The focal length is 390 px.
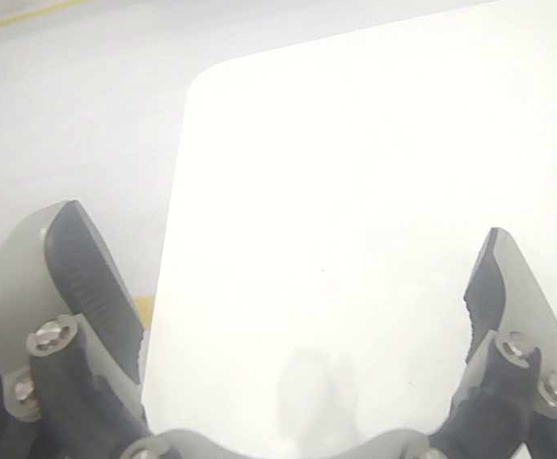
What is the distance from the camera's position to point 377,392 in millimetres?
222

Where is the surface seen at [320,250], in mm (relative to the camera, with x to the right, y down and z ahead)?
(31, 16, 287)

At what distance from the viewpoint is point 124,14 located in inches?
92.09

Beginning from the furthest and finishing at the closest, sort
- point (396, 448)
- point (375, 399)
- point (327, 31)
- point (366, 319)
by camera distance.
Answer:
point (327, 31), point (366, 319), point (375, 399), point (396, 448)

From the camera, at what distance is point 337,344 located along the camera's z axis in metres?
0.244

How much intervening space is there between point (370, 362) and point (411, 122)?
0.704 ft

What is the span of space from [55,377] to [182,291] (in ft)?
0.734

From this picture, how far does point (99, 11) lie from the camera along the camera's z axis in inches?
96.52

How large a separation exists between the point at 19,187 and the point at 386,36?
1.694 meters

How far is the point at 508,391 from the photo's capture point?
2.83 inches

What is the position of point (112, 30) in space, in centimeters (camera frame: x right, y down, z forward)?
(-98.0, -117.4, 224.7)

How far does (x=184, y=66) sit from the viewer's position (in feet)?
6.030

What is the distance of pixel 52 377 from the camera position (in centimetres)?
7.9

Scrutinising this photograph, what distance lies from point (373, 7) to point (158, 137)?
1.169 m

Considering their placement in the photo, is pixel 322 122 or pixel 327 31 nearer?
pixel 322 122

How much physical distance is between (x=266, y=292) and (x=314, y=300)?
0.119 ft

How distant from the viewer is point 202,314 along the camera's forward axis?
11.15 inches

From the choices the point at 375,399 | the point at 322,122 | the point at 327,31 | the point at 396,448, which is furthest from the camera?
the point at 327,31

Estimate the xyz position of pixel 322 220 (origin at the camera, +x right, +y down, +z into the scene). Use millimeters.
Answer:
(34, -7, 303)

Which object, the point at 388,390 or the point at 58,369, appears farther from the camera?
the point at 388,390

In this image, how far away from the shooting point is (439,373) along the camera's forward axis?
0.718 ft

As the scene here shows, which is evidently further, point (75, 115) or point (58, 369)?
point (75, 115)

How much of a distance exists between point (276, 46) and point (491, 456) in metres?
1.912
